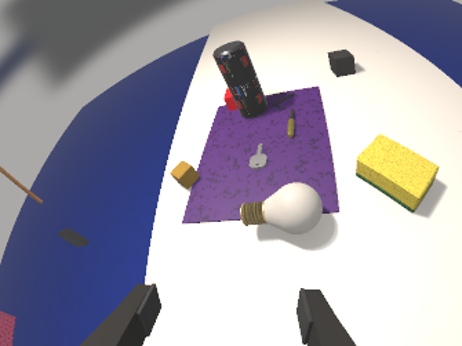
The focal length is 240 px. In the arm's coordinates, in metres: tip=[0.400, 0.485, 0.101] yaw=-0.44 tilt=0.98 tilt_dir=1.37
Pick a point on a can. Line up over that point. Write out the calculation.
Can: at (240, 79)
Spot straight below the gripper: (289, 326)
Error right in the picture ~ -0.030 m
Error up in the picture ~ 0.331 m
Picture right, in the arm's axes = (cos(yaw), sin(yaw)) = (cos(-0.44), sin(-0.44)) = (0.905, -0.426)
Picture up, in the arm's axes = (-sin(yaw), cos(yaw)) = (0.426, 0.905)
Move = error right * picture right + error up * picture up = -0.030 * (0.905, -0.426) + 0.331 * (0.426, 0.905) = (0.114, 0.312) m
New position = tip + move = (0.400, 0.485) + (0.114, 0.312) = (0.514, 0.797) m
Length of the move = sqrt(0.114**2 + 0.312**2) = 0.332 m
Lined up before moving (within 0.02 m)? 0.332 >= 0.02, so no
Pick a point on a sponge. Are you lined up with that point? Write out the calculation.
Sponge: at (396, 171)
Spot straight below the gripper: (289, 326)
Error right in the picture ~ 0.137 m
Error up in the picture ~ 0.135 m
Picture right, in the arm's axes = (cos(yaw), sin(yaw)) = (cos(-0.44), sin(-0.44)) = (0.905, -0.426)
Picture up, in the arm's axes = (-sin(yaw), cos(yaw)) = (0.426, 0.905)
Move = error right * picture right + error up * picture up = 0.137 * (0.905, -0.426) + 0.135 * (0.426, 0.905) = (0.181, 0.064) m
New position = tip + move = (0.400, 0.485) + (0.181, 0.064) = (0.581, 0.549) m
Length of the move = sqrt(0.181**2 + 0.064**2) = 0.192 m
Lined up (within 0.02 m)? 0.192 >= 0.02, so no
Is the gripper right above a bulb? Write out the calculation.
Bulb: at (286, 210)
Spot straight below the gripper: (289, 326)
Error right in the picture ~ 0.012 m
Error up in the picture ~ 0.101 m
Picture right, in the arm's axes = (cos(yaw), sin(yaw)) = (cos(-0.44), sin(-0.44)) = (0.905, -0.426)
Picture up, in the arm's axes = (-sin(yaw), cos(yaw)) = (0.426, 0.905)
Move = error right * picture right + error up * picture up = 0.012 * (0.905, -0.426) + 0.101 * (0.426, 0.905) = (0.054, 0.086) m
New position = tip + move = (0.400, 0.485) + (0.054, 0.086) = (0.454, 0.571) m
Length of the move = sqrt(0.054**2 + 0.086**2) = 0.102 m
Lined up (within 0.02 m)? 0.102 >= 0.02, so no
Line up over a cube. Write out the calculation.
Cube: at (185, 174)
Spot straight below the gripper: (289, 326)
Error right in the picture ~ -0.133 m
Error up in the picture ~ 0.208 m
Picture right, in the arm's axes = (cos(yaw), sin(yaw)) = (cos(-0.44), sin(-0.44)) = (0.905, -0.426)
Picture up, in the arm's axes = (-sin(yaw), cos(yaw)) = (0.426, 0.905)
Move = error right * picture right + error up * picture up = -0.133 * (0.905, -0.426) + 0.208 * (0.426, 0.905) = (-0.032, 0.245) m
New position = tip + move = (0.400, 0.485) + (-0.032, 0.245) = (0.368, 0.730) m
Length of the move = sqrt((-0.032)**2 + 0.245**2) = 0.247 m
Lined up before moving (within 0.02 m)? 0.247 >= 0.02, so no
